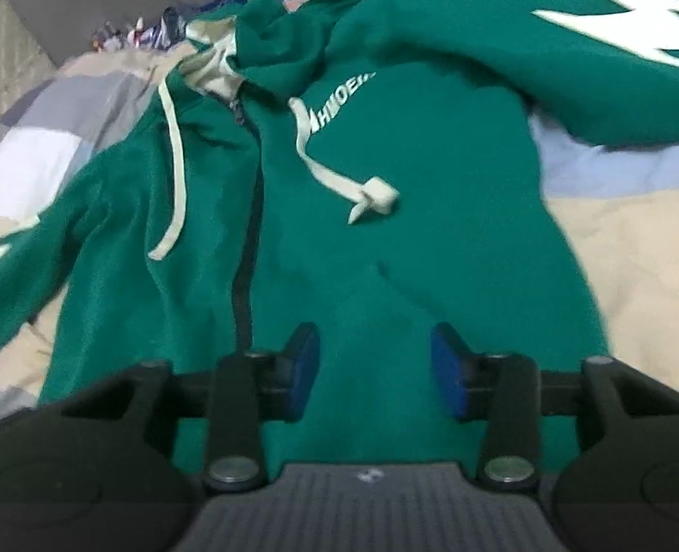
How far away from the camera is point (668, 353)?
0.672 ft

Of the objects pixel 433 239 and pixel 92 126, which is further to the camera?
pixel 92 126

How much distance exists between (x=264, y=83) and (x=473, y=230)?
31.6 centimetres

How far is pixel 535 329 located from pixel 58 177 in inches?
28.66

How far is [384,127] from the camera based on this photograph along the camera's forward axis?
1.288 feet

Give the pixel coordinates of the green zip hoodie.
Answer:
(397, 185)

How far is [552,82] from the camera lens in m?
0.30

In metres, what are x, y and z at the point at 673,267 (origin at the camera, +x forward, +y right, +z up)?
(0.227, 0.197, 0.000)

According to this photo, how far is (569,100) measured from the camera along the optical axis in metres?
0.30

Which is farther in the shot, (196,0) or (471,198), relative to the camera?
(196,0)

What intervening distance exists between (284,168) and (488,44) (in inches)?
8.72

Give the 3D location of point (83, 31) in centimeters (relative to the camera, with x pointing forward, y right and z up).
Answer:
(128.9, -90.9, 81.1)

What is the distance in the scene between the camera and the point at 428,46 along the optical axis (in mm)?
386

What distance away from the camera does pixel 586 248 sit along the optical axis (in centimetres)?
26.0

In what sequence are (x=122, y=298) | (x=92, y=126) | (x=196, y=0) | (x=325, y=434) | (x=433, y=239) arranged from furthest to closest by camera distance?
(x=196, y=0)
(x=92, y=126)
(x=122, y=298)
(x=433, y=239)
(x=325, y=434)

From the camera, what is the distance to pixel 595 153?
0.955 ft

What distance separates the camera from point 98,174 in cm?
51.6

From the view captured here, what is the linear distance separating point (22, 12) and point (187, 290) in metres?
1.35
